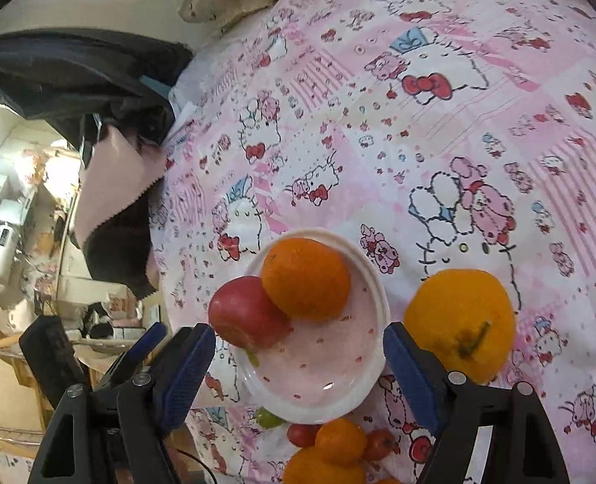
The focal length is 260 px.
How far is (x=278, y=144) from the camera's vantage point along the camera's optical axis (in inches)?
14.14

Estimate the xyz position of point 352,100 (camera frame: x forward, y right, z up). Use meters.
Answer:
(0.277, 0.065, 0.171)

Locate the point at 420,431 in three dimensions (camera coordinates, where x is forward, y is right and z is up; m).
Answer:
(0.162, 0.106, -0.161)

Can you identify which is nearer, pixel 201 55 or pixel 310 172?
pixel 310 172

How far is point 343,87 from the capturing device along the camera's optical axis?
29.0 cm

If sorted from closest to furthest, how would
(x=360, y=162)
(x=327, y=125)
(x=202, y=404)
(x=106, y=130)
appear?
1. (x=360, y=162)
2. (x=327, y=125)
3. (x=202, y=404)
4. (x=106, y=130)

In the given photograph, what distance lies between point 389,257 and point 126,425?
0.736 ft

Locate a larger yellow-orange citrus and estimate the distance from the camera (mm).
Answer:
(461, 321), 111 mm

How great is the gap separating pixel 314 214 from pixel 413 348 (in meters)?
0.209

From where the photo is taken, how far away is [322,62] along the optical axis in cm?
32.3

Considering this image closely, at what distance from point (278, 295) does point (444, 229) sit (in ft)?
0.495

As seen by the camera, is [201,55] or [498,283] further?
[201,55]

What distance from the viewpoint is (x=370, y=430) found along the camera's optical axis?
0.191m

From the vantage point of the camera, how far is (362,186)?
0.251 m

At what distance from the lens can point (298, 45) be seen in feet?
1.199

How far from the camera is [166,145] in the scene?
61.8 centimetres

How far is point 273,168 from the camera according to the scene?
1.150 ft

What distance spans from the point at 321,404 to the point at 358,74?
14.89 inches
